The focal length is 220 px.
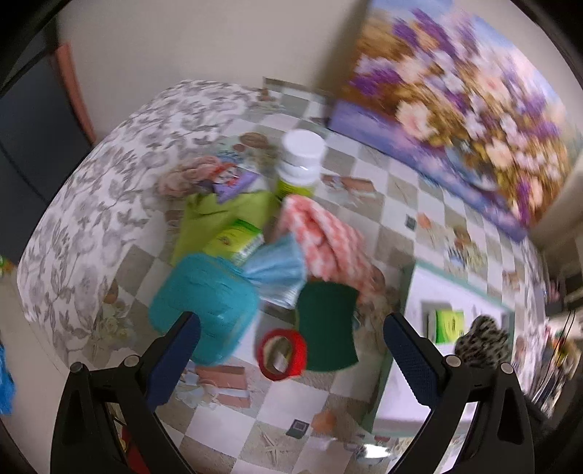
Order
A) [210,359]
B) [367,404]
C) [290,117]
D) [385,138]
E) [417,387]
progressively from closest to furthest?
1. [417,387]
2. [210,359]
3. [367,404]
4. [385,138]
5. [290,117]

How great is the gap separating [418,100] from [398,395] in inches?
18.88

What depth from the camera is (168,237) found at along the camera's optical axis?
0.275m

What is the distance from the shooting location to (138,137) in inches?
13.86

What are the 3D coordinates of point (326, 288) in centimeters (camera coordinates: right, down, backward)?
(3.9, 4.1, -23.6)

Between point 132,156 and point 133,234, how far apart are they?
7.47 inches

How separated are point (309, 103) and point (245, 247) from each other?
373 millimetres

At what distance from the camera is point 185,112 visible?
0.395 m

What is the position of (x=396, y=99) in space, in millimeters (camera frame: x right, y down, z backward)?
(195, -279, -309)

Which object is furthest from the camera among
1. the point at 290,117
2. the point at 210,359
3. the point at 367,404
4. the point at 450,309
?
the point at 290,117

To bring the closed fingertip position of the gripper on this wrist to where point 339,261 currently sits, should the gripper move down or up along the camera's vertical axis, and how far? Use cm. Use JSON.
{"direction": "up", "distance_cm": 2.2}

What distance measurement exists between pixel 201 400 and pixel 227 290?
0.499 ft

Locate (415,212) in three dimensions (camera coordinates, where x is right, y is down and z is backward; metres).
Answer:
(0.217, -0.066, -0.343)

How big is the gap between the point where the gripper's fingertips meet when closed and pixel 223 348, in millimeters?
70

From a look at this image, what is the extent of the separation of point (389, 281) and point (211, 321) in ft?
0.776

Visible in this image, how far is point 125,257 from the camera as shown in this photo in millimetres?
253

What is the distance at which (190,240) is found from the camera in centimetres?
26.1

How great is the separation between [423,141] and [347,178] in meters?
0.189

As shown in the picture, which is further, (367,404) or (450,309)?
(450,309)

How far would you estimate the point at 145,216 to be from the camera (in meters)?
0.283

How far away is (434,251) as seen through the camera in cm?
31.7

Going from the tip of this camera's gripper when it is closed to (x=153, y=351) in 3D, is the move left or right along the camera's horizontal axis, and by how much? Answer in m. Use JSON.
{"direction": "left", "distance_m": 0.054}

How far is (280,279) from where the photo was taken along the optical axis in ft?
0.755

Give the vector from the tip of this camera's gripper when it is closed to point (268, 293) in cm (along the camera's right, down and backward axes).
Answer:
(-2.2, 0.9, -9.5)

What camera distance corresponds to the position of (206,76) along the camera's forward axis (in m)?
0.461

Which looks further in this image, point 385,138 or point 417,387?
point 385,138

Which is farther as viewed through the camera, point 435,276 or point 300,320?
point 435,276
